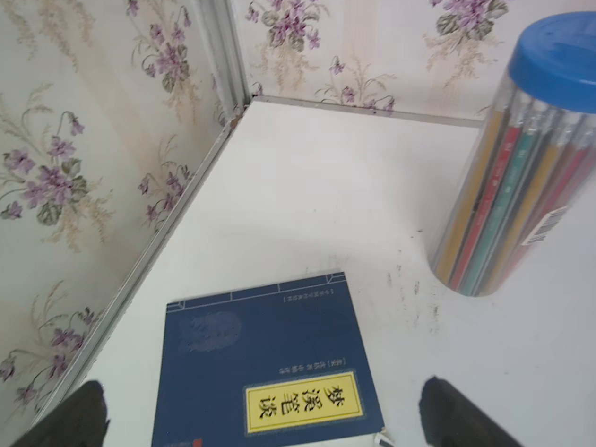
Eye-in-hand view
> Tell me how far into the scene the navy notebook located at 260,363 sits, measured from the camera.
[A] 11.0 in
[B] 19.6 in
[A] 11.0 in
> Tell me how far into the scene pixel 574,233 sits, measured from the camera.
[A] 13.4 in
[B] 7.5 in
[A] 13.4 in
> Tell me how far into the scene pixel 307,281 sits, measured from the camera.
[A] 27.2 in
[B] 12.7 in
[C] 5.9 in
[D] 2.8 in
[B] 12.7 in
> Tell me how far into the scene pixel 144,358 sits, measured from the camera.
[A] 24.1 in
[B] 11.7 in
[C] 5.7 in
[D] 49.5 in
[B] 11.7 in
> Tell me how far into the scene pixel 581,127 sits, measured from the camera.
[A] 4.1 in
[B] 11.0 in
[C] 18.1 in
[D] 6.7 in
[D] 6.7 in
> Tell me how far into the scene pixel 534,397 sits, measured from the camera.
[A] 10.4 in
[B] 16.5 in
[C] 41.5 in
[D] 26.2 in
[A] 10.4 in
